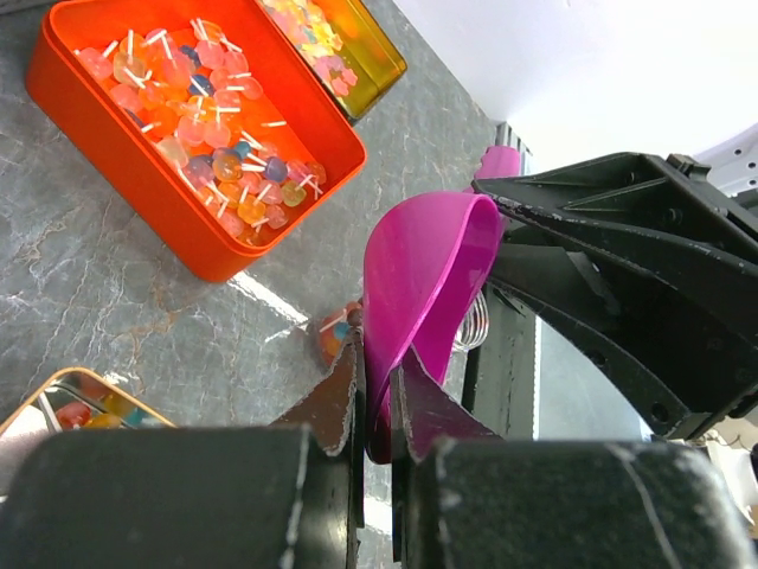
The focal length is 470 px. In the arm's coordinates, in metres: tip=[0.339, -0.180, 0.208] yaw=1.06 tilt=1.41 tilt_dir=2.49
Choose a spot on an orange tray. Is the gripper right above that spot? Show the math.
Orange tray: pixel (77, 24)
Going straight down, the gripper lands at: (168, 430)
Offset right in the image: about -0.119 m
Offset up in the image: about 0.228 m
Image right, in the arm's axes = (cos(yaw), sin(yaw)) = (cos(1.06), sin(1.06)) = (0.489, 0.872)
Image up, in the arm's axes = (-sin(yaw), cos(yaw)) = (-0.872, 0.489)
Move = offset right * image right + offset up * image up = -0.119 * (0.489, 0.872) + 0.228 * (-0.872, 0.489) = (-0.257, 0.008) m
Target = tip + move = (0.339, -0.180) + (-0.257, 0.008) = (0.082, -0.172) m
Distance to move = sqrt((-0.257)^2 + 0.008^2) = 0.257 m
Lined up (within 0.02 m)? 0.257 >= 0.02, so no
